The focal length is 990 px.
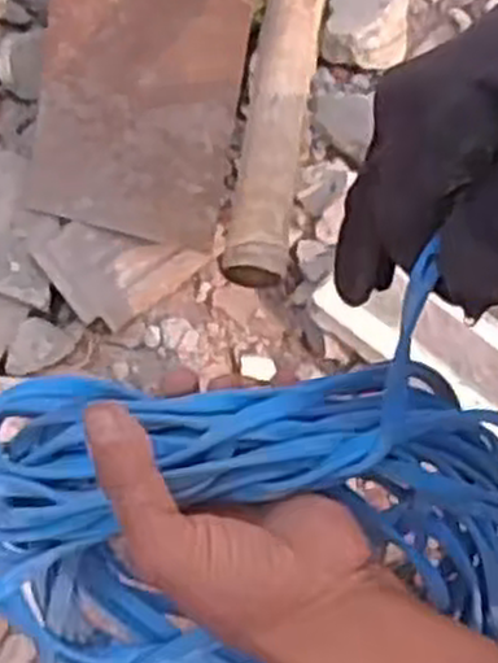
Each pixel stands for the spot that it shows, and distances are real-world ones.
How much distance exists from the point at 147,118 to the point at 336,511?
1022mm

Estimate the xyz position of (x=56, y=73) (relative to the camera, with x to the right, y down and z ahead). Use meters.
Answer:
(-0.265, -0.358, 1.397)

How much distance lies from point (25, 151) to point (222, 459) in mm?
1224

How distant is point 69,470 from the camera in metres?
0.450

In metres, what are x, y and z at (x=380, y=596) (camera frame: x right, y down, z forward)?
(0.055, 0.110, 0.411)

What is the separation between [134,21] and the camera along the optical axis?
1.376 metres

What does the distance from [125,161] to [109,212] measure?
0.079 metres

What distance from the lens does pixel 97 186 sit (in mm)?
1420

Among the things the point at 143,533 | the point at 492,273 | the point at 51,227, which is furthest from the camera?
the point at 51,227

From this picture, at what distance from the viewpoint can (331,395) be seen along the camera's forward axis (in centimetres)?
44.7

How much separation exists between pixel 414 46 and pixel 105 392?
3.763 feet

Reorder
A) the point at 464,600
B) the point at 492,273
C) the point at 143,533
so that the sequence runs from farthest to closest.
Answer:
the point at 464,600 > the point at 143,533 > the point at 492,273

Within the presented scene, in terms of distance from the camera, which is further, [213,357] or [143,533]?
[213,357]

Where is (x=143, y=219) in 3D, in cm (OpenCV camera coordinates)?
(-14.8, -15.9, 142.4)

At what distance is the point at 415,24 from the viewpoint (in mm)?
1476

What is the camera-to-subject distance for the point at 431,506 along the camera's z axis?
1.549 feet

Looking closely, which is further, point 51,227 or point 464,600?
point 51,227

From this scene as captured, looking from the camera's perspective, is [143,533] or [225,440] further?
[225,440]

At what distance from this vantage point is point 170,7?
4.496 feet

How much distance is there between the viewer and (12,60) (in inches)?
59.10

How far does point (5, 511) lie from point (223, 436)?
10.8 centimetres

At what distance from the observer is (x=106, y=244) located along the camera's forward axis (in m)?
1.445

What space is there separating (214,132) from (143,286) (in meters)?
0.253
